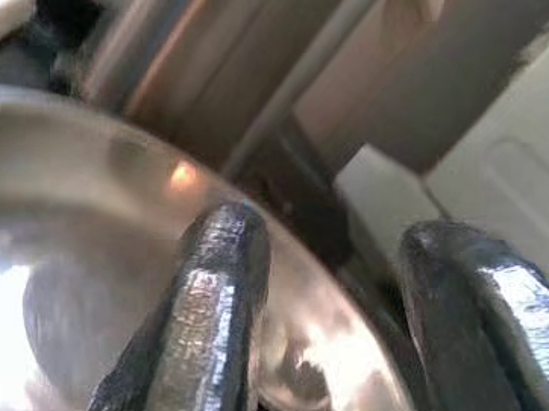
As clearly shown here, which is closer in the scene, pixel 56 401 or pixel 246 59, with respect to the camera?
pixel 56 401

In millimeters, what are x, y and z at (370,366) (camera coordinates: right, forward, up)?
(38, 241, -64)

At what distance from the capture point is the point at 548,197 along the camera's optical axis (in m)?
0.438

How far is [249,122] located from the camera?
34.6 cm

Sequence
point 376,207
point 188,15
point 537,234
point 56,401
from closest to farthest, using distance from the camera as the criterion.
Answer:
point 56,401 → point 188,15 → point 537,234 → point 376,207

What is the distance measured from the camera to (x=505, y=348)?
64mm

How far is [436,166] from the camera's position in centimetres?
53.1

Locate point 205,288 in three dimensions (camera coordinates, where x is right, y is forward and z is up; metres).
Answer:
(-0.008, 0.068, -0.010)

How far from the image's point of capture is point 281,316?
26.4cm

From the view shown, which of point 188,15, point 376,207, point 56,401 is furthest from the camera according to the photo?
point 376,207

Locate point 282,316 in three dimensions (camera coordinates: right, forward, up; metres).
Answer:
(0.004, 0.264, -0.049)

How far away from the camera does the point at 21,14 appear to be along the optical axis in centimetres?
35.0

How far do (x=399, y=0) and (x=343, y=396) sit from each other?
309 millimetres

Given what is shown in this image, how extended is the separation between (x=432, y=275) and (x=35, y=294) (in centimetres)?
14.8

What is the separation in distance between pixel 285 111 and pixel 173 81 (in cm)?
6.8

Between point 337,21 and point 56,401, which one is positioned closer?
point 56,401

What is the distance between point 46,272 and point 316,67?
196 mm

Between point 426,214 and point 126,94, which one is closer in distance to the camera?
point 126,94

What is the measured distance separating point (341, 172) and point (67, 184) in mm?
381

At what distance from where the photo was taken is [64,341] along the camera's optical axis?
18.7 cm

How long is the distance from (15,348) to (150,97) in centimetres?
18.1

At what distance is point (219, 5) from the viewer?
30.7 centimetres

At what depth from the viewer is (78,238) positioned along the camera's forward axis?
226 mm
